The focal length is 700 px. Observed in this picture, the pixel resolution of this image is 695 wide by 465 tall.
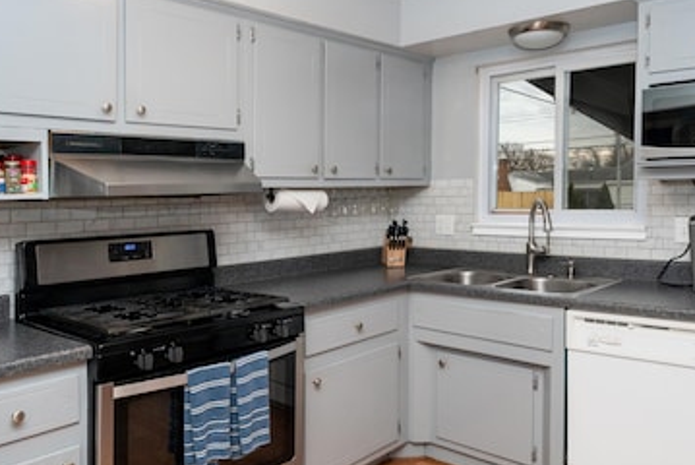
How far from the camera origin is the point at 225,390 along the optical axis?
2347 mm

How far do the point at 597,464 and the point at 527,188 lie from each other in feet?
5.40

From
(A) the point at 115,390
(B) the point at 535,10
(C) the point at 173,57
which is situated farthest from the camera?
(B) the point at 535,10

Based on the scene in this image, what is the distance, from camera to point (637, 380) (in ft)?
8.88

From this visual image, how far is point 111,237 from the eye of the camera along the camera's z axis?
279cm

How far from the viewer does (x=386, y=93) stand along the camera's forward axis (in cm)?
387

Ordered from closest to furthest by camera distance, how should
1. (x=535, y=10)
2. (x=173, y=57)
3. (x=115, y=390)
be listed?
(x=115, y=390), (x=173, y=57), (x=535, y=10)

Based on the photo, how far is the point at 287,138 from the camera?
325cm

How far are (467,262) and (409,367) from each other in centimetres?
84

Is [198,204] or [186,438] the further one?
[198,204]

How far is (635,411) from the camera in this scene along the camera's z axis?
8.90 feet

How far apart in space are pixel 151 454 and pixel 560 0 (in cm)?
261

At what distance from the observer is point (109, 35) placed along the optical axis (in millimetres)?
2560

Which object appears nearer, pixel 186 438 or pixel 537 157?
pixel 186 438

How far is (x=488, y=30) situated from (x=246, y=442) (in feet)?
7.74

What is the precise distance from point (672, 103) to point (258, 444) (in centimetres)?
216

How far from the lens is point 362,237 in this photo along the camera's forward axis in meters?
4.15

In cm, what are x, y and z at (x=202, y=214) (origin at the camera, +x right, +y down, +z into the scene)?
(-66, -8, 324)

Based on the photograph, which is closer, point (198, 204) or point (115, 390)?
point (115, 390)

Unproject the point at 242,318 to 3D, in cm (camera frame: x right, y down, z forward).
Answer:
(-37, 31, 247)

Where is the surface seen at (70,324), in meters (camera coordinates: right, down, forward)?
(-0.90, 0.30, 2.28)

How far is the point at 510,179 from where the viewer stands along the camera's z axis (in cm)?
402

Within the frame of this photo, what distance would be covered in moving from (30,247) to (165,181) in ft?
1.76
